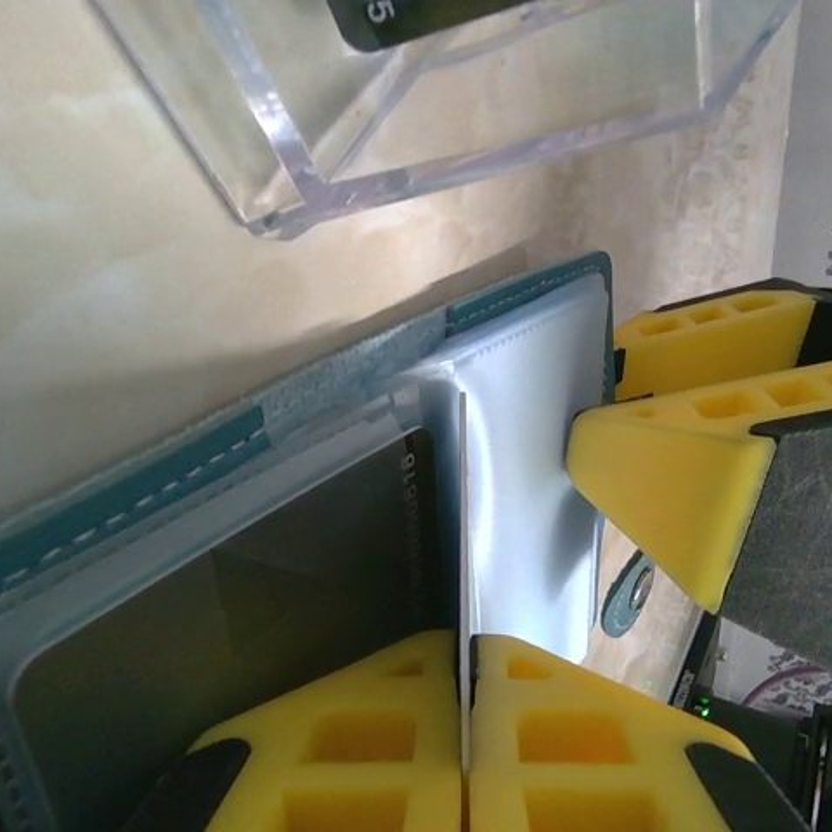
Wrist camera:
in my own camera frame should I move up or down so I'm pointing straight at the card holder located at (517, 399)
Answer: up
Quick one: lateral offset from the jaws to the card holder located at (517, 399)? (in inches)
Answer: 0.3 inches to the right
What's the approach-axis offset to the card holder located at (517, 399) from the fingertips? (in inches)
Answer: 1.5 inches
